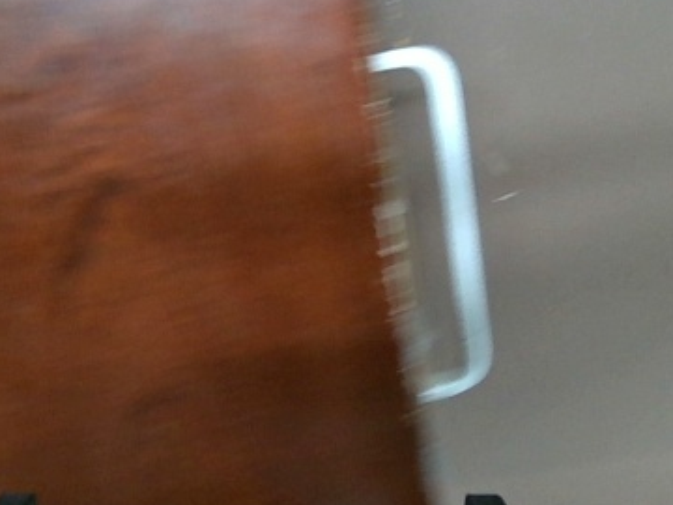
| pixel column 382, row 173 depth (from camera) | 0.266 meters. |
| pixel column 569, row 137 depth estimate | 0.475 meters. |
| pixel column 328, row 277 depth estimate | 0.277 meters. |
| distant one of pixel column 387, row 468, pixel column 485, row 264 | Pixel column 485, row 264. |
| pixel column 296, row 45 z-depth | 0.250 meters. |
